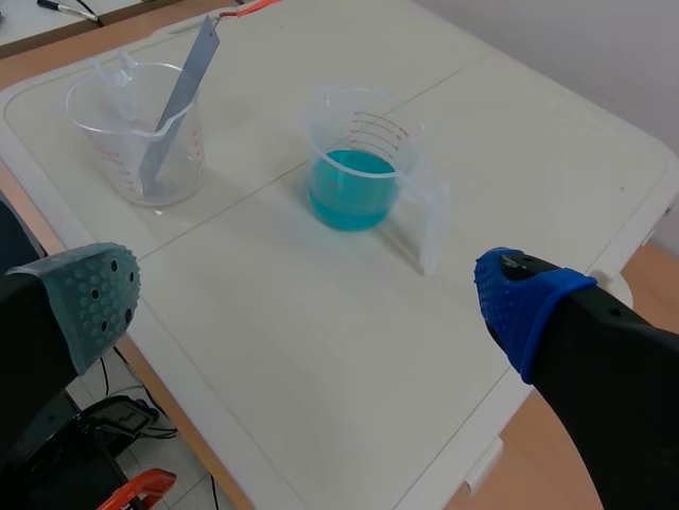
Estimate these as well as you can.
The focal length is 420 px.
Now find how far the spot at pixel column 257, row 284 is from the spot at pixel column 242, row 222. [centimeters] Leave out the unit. 6.3
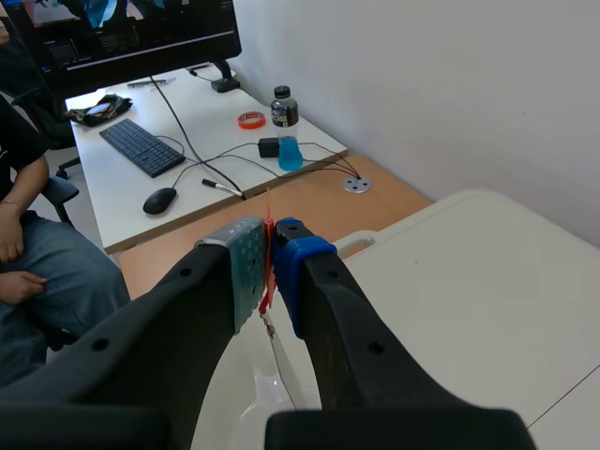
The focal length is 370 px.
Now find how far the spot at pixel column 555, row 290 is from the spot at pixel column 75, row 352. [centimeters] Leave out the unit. 50.8
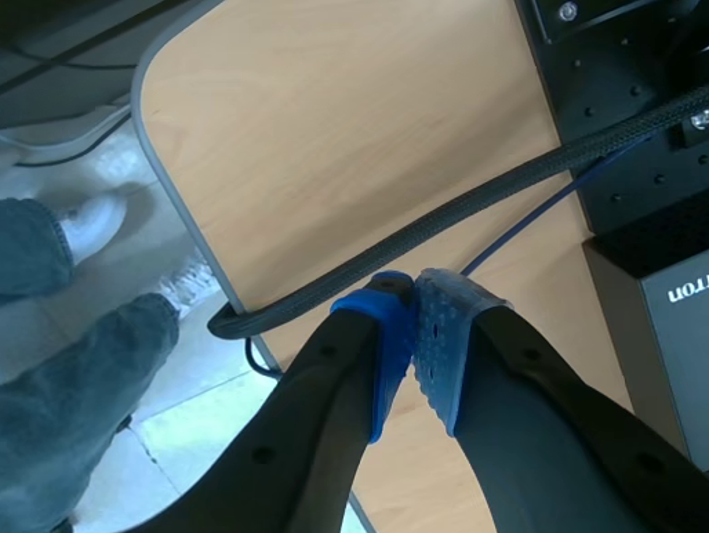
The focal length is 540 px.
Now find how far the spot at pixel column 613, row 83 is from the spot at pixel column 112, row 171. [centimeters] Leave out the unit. 95.0
